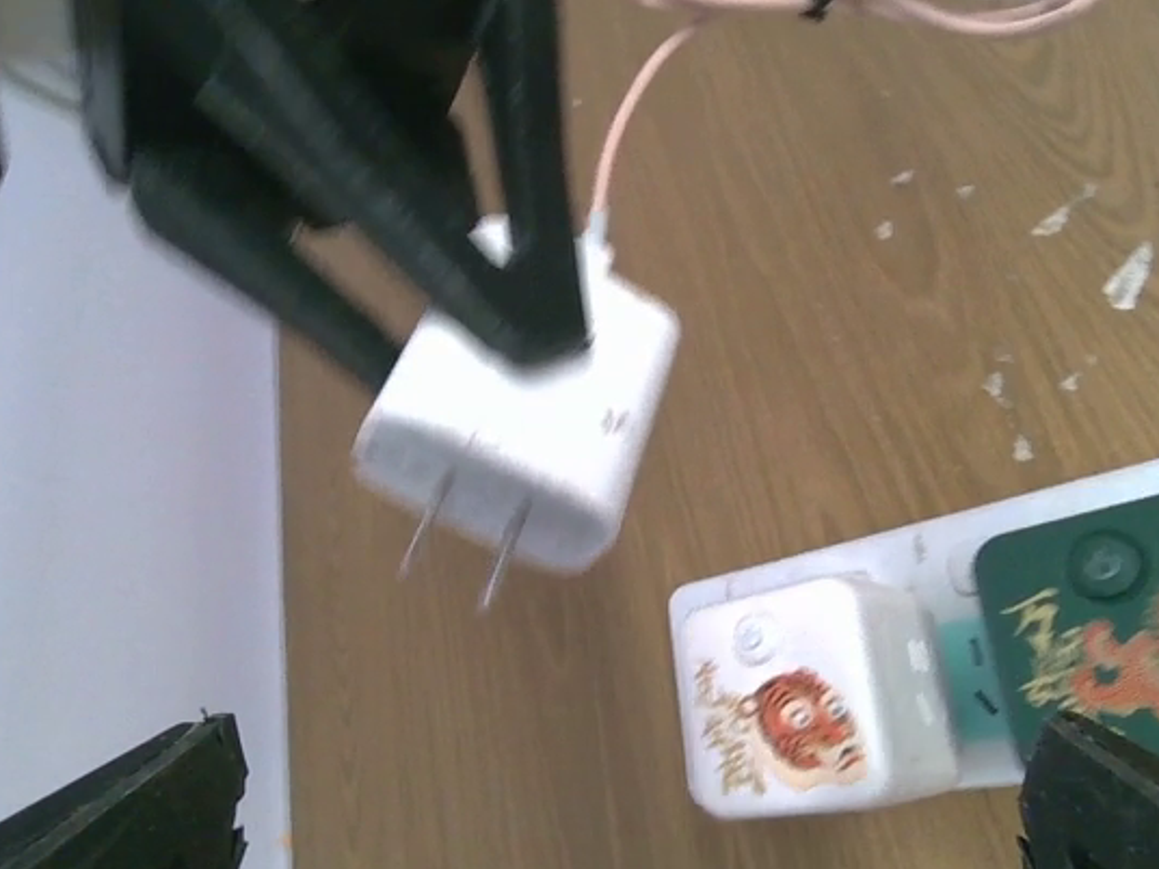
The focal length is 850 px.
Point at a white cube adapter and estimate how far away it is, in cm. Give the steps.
Position in the image: (517, 459)
Edge pixels: (404, 349), (637, 468)
Apparent size = √((637 − 404)² + (468 − 349)²) = 262 px
Physical size ≈ 4.0 cm
Depth = focal length × physical size ÷ apparent size = 850 × 4.0 ÷ 262 = 13.0 cm
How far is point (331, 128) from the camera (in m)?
0.115
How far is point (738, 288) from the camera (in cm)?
37.0
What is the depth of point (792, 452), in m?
0.334
